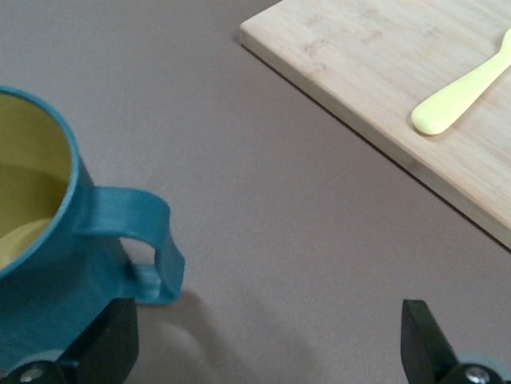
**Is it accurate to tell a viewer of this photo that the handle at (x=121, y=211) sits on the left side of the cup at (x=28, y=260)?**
no

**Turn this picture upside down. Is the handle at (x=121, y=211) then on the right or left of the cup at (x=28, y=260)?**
left

